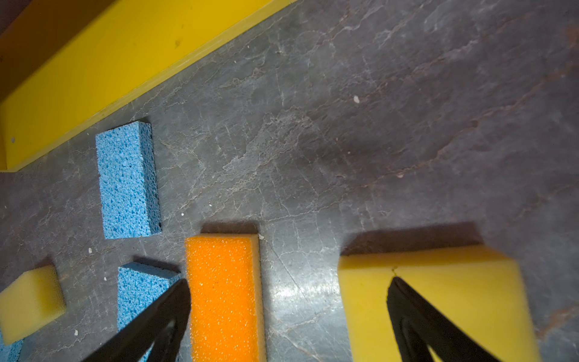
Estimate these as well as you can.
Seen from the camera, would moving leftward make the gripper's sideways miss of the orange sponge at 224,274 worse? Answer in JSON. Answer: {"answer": "no"}
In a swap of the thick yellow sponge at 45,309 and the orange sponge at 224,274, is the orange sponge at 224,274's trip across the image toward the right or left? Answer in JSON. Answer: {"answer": "left"}
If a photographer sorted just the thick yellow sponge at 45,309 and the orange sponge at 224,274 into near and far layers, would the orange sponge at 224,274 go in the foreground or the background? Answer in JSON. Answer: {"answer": "the foreground"}
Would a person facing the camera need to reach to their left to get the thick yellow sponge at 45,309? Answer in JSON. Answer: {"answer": "no"}
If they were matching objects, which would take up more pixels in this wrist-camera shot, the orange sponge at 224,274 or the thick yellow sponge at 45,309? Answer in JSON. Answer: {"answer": "the orange sponge"}
